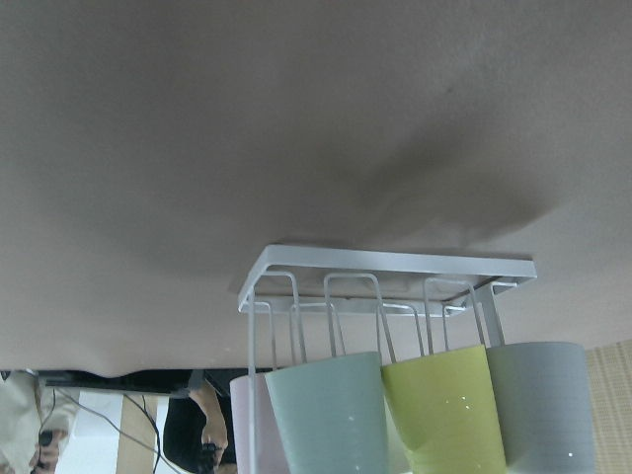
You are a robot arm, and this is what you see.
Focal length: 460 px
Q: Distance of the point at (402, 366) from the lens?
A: It's about 28.9 centimetres away.
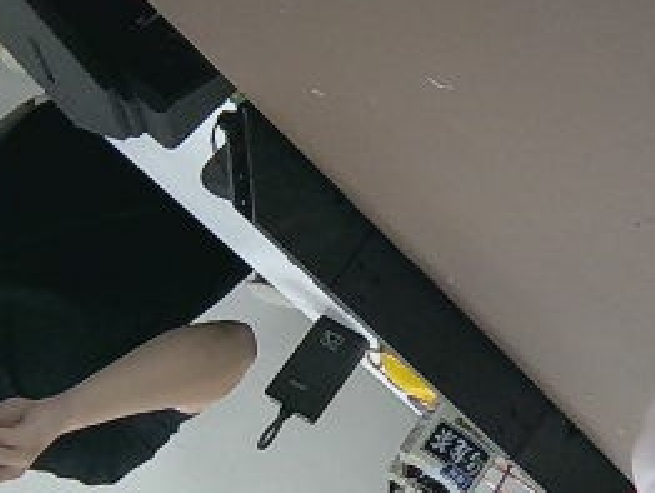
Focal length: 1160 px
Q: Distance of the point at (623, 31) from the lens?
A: It's about 39.0 centimetres away.
